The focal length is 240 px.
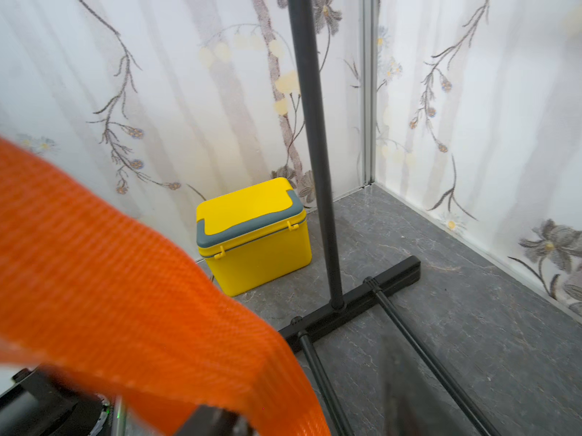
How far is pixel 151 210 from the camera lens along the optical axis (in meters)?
0.641

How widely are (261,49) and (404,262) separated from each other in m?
0.541

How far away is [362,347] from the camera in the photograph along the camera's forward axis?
424 millimetres

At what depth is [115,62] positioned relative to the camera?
488mm

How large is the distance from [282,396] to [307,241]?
469 millimetres

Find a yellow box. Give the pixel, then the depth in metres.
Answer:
(252, 234), 0.486 metres

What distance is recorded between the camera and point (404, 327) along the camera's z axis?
0.412 m

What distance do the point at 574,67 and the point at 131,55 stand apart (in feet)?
2.416

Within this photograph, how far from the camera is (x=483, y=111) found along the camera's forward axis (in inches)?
17.32

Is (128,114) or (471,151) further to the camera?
(128,114)

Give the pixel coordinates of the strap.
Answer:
(112, 282)

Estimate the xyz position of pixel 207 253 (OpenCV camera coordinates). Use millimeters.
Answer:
(-152, 61, 476)

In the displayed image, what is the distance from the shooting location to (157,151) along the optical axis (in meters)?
0.583

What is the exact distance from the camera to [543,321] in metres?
0.391

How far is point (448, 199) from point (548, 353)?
1.100 feet

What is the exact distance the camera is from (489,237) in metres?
0.516

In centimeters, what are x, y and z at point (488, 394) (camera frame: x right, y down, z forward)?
(29.2, 24.2, 33.9)

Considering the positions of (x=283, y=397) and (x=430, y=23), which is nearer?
(x=283, y=397)
